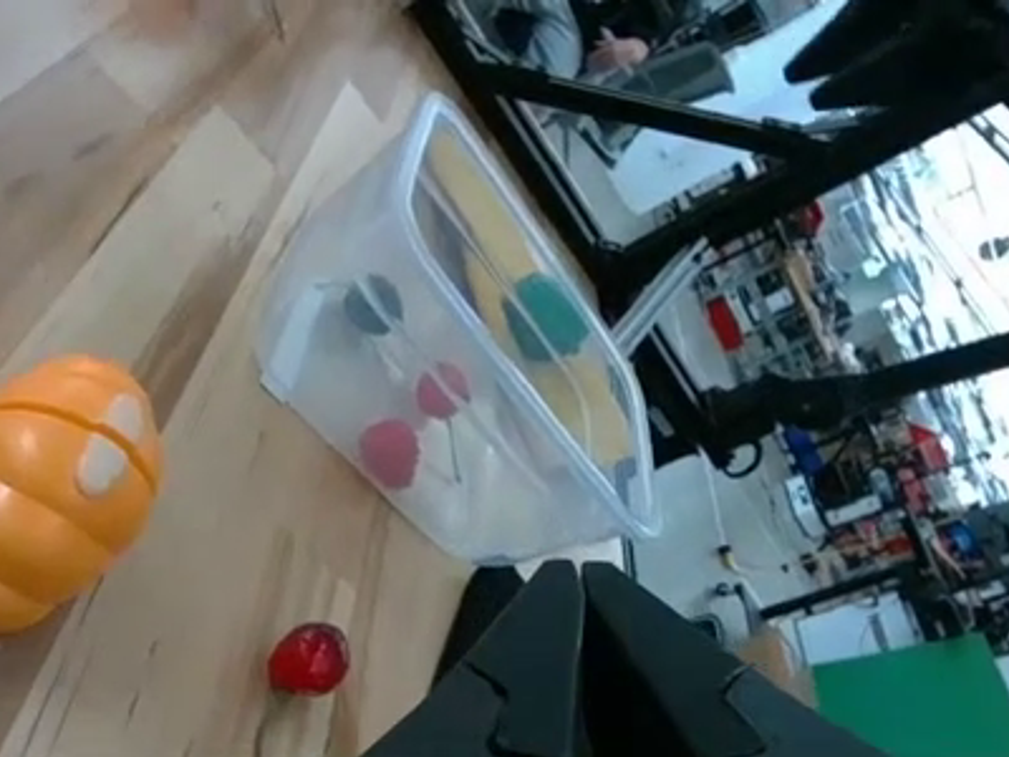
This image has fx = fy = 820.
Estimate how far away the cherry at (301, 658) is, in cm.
23.1
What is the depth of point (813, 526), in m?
3.834
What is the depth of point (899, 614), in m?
3.299
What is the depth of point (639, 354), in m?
0.836
